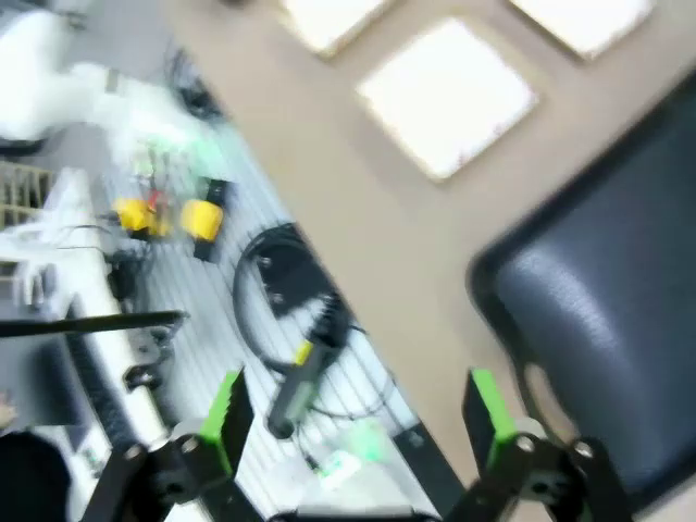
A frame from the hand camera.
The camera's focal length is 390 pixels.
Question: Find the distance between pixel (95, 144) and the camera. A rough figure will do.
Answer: ~1.77m

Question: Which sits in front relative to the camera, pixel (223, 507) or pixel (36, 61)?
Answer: pixel (223, 507)

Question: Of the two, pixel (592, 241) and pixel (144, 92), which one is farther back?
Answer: pixel (144, 92)

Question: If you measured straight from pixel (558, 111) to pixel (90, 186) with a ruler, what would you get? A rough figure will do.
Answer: ~1.03m

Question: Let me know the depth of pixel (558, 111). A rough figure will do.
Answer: ~0.31m

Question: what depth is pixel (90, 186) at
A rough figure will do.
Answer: ~0.86m

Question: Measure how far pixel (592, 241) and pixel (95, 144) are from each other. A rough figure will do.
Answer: ~2.28m

